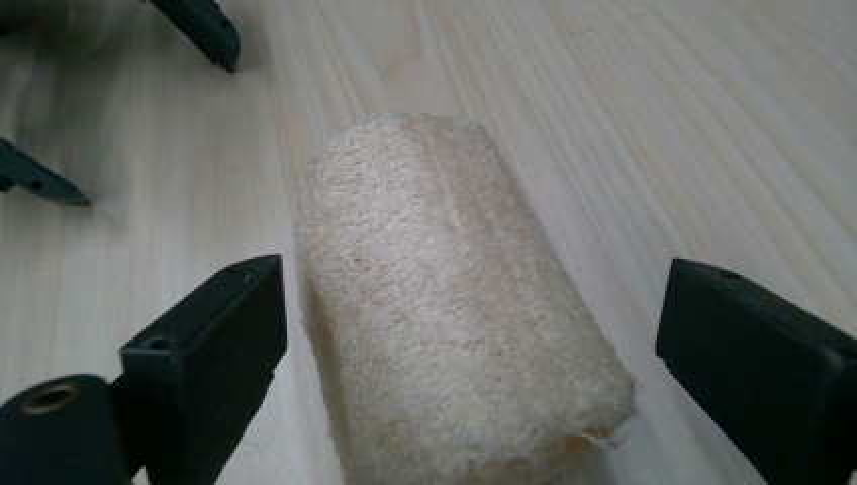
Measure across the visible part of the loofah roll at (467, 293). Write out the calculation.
Physical span ~ 5.5 cm
Endpoints: (327, 377), (549, 245)
Span in the image = sqrt((549 - 327)**2 + (377 - 245)**2) = 258 px
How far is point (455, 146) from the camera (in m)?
0.100
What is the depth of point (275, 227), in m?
0.160
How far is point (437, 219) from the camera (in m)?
0.089
